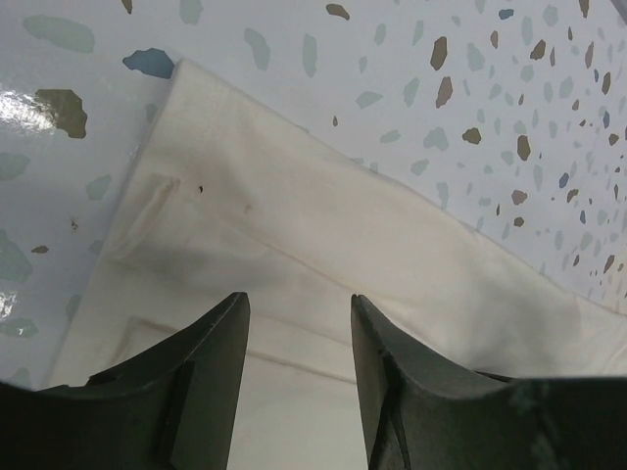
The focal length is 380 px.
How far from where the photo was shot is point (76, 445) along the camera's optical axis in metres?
0.05

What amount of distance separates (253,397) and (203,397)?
0.429ft

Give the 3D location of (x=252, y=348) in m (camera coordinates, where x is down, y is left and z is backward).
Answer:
(0.058, 0.036, -0.201)

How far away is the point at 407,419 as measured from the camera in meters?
0.06

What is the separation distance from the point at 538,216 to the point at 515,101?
101mm

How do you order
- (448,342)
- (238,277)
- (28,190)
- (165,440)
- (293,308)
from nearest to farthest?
1. (165,440)
2. (28,190)
3. (238,277)
4. (293,308)
5. (448,342)

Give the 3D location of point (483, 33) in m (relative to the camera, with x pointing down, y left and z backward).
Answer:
(-0.134, -0.107, -0.247)

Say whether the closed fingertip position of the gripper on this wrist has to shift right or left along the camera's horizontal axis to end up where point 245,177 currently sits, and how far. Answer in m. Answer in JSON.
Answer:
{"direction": "left", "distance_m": 0.027}

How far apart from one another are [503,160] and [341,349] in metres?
0.18

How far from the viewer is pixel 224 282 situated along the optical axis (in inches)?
7.34

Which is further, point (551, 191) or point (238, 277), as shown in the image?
point (551, 191)

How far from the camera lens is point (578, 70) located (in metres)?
0.31

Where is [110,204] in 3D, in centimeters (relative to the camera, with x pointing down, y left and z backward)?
(-1.4, 8.6, -15.5)

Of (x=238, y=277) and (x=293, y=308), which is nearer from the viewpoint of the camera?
(x=238, y=277)

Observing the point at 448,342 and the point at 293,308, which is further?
the point at 448,342

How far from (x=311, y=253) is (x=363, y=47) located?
0.373 feet

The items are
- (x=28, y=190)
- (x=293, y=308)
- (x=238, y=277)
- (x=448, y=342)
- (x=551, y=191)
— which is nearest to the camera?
(x=28, y=190)

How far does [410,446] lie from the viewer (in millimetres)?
61

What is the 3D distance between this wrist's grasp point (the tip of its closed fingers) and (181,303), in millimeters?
63

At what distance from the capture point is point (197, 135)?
0.17m

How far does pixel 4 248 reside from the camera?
140 mm

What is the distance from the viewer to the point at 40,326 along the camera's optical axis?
0.15 meters

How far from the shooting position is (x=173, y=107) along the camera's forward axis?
6.29 inches

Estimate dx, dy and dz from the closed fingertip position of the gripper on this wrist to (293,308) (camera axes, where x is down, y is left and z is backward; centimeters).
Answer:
(1.4, 0.6, -6.2)

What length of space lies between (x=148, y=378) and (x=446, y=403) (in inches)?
2.12

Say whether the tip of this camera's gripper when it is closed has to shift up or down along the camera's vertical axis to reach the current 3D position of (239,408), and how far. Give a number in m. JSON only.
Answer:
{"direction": "down", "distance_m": 0.067}

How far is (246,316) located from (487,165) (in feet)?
0.70
